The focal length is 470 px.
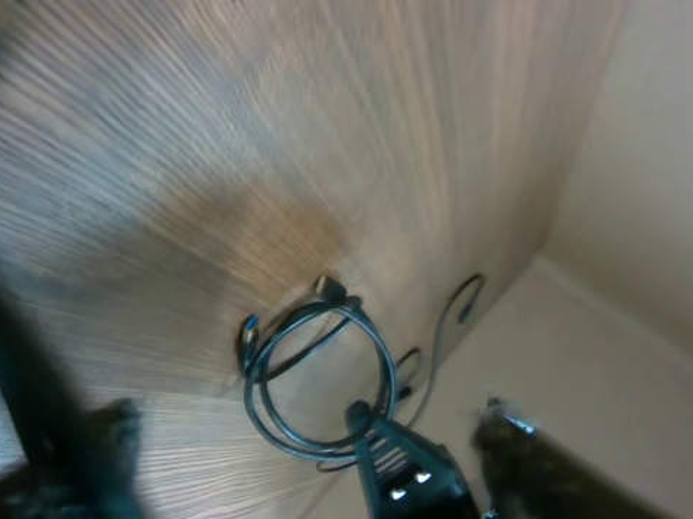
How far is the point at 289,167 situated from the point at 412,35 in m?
0.088

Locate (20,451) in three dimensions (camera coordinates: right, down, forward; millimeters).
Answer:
(-146, 87, 200)

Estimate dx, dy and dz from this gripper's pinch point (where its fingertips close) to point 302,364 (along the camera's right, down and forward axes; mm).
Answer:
(-30, 54, 297)

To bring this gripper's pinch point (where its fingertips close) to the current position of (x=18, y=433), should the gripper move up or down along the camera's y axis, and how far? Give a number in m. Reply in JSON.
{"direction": "down", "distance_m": 0.041}

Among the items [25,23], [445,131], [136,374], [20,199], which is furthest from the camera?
[445,131]

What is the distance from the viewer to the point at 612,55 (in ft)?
1.597

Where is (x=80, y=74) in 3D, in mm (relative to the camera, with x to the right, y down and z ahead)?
(-74, -52, 125)

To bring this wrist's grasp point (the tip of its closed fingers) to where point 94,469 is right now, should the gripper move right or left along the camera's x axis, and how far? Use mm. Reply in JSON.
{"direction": "left", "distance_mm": 32}

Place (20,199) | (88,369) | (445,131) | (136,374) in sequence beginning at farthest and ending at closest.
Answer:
(445,131), (136,374), (88,369), (20,199)

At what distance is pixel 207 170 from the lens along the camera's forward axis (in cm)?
18.2

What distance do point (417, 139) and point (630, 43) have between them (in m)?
0.311

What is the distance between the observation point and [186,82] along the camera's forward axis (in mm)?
152

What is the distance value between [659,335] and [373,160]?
2.893 feet

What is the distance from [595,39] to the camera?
0.429 m

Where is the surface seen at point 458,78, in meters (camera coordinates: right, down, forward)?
(0.067, -0.110, 0.288)

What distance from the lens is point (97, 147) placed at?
0.142 metres

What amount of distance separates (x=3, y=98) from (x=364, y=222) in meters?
0.224

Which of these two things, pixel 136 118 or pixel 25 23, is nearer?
pixel 25 23

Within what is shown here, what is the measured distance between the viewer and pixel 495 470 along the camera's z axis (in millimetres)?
83

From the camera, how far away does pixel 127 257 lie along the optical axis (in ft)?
0.586

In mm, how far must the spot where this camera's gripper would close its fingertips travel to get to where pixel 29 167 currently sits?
111

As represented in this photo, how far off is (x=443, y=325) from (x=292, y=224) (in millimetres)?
521

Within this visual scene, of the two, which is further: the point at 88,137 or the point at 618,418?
the point at 618,418

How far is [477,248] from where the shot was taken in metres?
0.583

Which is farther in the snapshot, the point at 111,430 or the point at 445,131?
the point at 445,131

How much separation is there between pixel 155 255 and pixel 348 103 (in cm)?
11.3

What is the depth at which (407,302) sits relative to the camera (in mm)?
503
